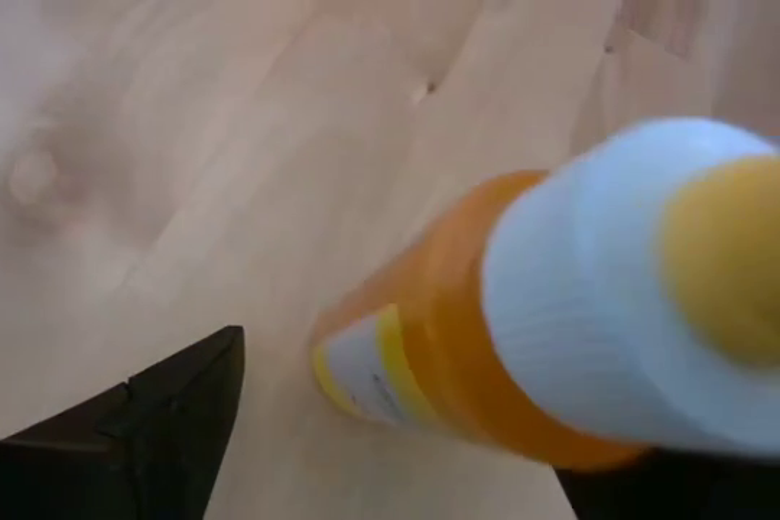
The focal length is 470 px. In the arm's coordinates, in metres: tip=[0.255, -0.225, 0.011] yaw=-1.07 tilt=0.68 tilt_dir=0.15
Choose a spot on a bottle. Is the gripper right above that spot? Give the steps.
Bottle: pixel (579, 250)
Going straight down, the gripper lands at: (365, 345)
Gap right in the image ≈ -0.008 m, after correcting for the viewing angle (in raw pixels, the point is right of the landing spot)
Gap up in the image ≈ 0.000 m
Image right, in the arm's axes = (cos(yaw), sin(yaw)) = (cos(-1.07), sin(-1.07)) = (0.480, -0.877)
Image up, in the arm's axes = (-sin(yaw), cos(yaw)) = (0.877, 0.480)
Move = gap right × image right + gap up × image up = -0.008 × (0.480, -0.877) + 0.000 × (0.877, 0.480) = (-0.004, 0.007) m
Target = tip + move = (0.255, -0.225) + (-0.004, 0.007) = (0.251, -0.218) m
Length of the move = √((-0.004)² + 0.007²) = 0.008 m
Lined up (within 0.02 m)? 0.008 < 0.02, so yes
